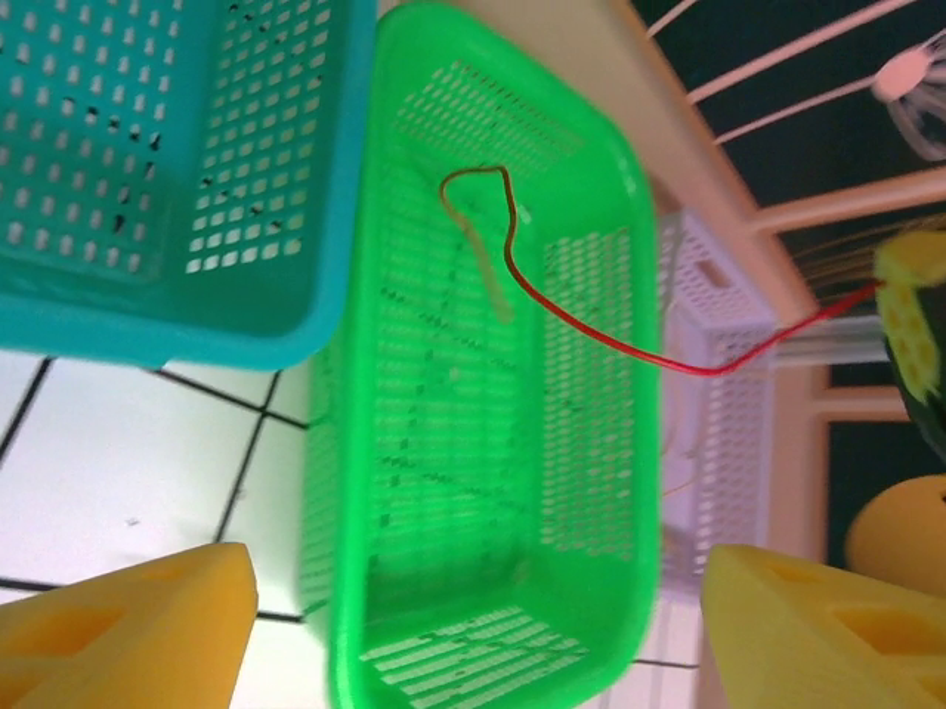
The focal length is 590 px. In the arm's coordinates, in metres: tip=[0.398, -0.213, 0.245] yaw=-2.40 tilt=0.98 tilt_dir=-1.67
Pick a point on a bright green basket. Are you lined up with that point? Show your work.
Bright green basket: at (481, 545)
Going straight down, the gripper lands at: (73, 482)
Offset right in the image ≈ 0.253 m
Offset up in the image ≈ -0.060 m
Image right, in the arm's axes = (cos(yaw), sin(yaw)) = (cos(-2.40), sin(-2.40)) = (-0.737, -0.675)
Image up, in the arm's axes = (-sin(yaw), cos(yaw)) = (0.675, -0.737)
Move = offset right · image right + offset up · image up = 0.253 · (-0.737, -0.675) + (-0.060) · (0.675, -0.737) = (-0.227, -0.127) m
Target = tip + move = (0.398, -0.213) + (-0.227, -0.127) = (0.171, -0.340) m
Distance to move = √((-0.227)² + (-0.127)²) = 0.260 m
Lined up (within 0.02 m)? 0.260 ≥ 0.02, so no
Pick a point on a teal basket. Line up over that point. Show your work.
Teal basket: at (182, 136)
Going straight down, the gripper lands at: (73, 482)
Offset right in the image ≈ 0.031 m
Offset up in the image ≈ 0.167 m
Image right, in the arm's axes = (cos(yaw), sin(yaw)) = (cos(-2.40), sin(-2.40)) = (-0.737, -0.675)
Image up, in the arm's axes = (-sin(yaw), cos(yaw)) = (0.675, -0.737)
Move = offset right · image right + offset up · image up = 0.031 · (-0.737, -0.675) + 0.167 · (0.675, -0.737) = (0.090, -0.144) m
Target = tip + move = (0.398, -0.213) + (0.090, -0.144) = (0.488, -0.357) m
Distance to move = √(0.090² + (-0.144)²) = 0.170 m
Already lined up (within 0.02 m)? 0.170 ≥ 0.02, so no
